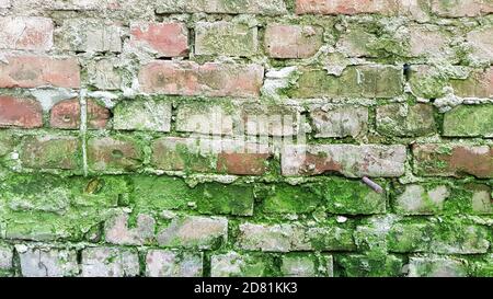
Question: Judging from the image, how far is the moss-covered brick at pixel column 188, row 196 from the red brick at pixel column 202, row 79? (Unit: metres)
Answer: 0.24

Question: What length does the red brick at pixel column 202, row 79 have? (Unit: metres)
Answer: 0.25

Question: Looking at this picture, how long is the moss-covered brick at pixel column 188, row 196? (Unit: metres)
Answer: 0.25

